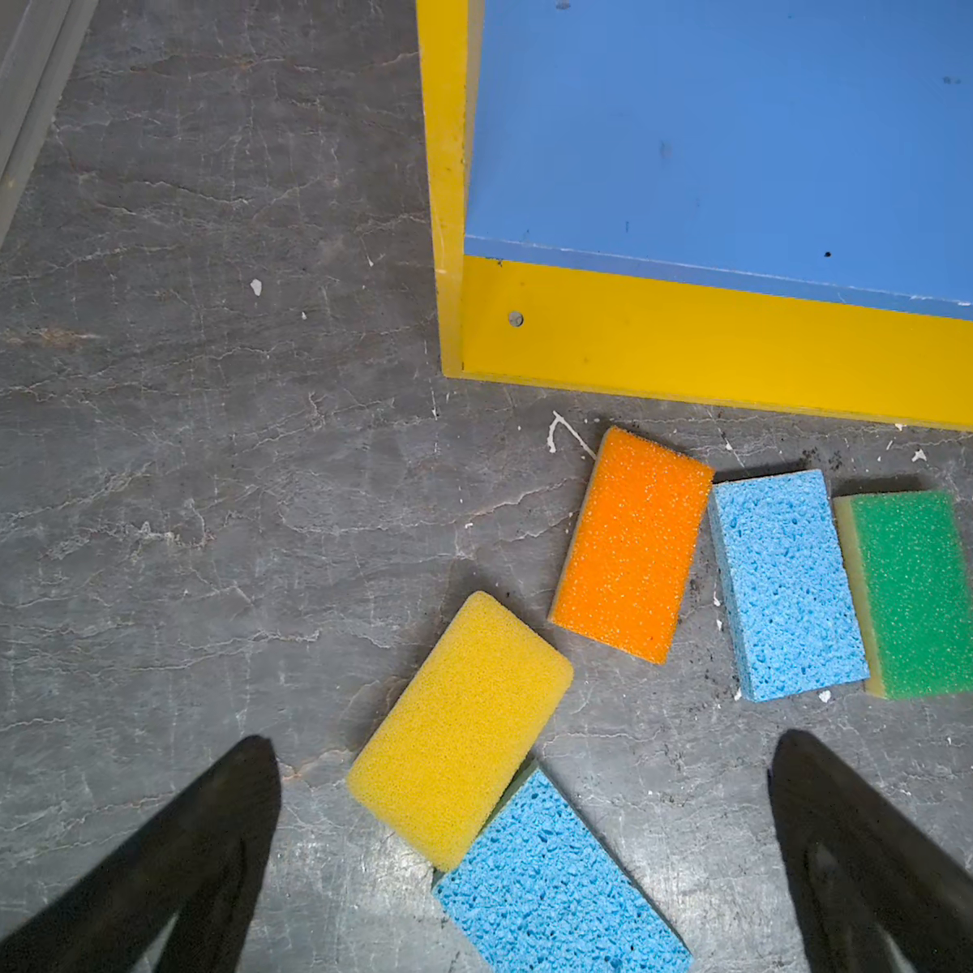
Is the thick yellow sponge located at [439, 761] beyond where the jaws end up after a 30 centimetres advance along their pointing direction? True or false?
false

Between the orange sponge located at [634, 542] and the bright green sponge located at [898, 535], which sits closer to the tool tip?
the orange sponge

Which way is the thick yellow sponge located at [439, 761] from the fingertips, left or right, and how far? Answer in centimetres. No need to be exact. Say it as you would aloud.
four centimetres to the left

